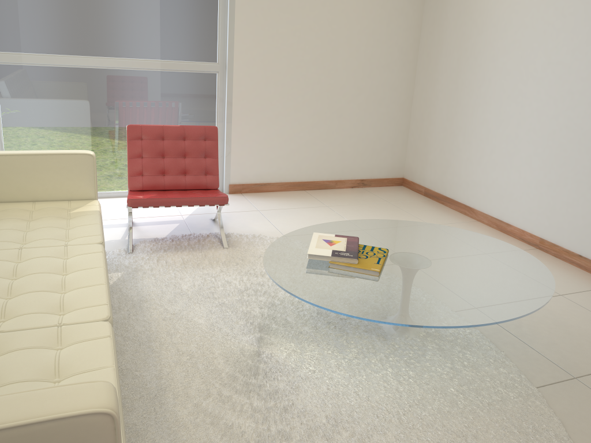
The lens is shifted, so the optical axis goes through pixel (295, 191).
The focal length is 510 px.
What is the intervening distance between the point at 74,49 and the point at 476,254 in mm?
3615

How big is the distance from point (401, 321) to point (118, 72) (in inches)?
140

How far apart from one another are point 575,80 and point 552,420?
2614mm

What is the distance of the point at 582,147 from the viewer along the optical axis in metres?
3.75

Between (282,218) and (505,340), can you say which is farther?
(282,218)

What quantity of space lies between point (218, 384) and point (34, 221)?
55.9 inches

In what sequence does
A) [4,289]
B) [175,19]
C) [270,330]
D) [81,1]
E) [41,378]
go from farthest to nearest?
[175,19]
[81,1]
[270,330]
[4,289]
[41,378]

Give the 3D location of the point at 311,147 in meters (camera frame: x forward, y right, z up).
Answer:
(5.36, 0.17, 0.46)

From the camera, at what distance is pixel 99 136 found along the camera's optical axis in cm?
462

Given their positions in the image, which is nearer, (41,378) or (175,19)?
(41,378)

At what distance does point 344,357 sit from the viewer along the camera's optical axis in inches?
97.9

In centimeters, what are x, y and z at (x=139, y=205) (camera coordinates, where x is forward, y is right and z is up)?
(348, -106, -9)

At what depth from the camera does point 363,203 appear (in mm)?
5122

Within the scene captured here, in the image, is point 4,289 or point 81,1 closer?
point 4,289

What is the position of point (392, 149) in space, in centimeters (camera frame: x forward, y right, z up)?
(574, 109, 47)

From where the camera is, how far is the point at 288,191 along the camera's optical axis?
537 cm

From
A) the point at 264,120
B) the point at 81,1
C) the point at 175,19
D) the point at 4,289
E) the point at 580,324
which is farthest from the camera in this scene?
the point at 264,120

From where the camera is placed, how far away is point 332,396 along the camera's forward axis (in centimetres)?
220

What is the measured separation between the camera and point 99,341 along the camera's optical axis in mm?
1743

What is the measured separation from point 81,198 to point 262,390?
1792 mm

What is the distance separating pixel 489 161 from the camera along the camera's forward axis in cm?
462

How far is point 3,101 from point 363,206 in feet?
10.9

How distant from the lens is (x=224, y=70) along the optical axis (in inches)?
191
